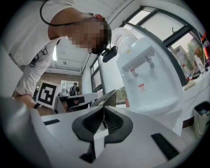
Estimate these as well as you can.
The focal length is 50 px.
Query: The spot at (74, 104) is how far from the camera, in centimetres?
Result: The depth is 12.1 centimetres.
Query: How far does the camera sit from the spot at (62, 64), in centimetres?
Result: It's roughly 233.9 centimetres from the lens.
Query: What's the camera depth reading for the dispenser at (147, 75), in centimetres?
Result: Somewhere near 22.9 centimetres.
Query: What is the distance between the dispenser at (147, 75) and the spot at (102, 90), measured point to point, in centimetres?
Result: About 166.5 centimetres apart.
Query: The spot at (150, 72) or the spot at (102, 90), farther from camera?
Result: Probably the spot at (102, 90).
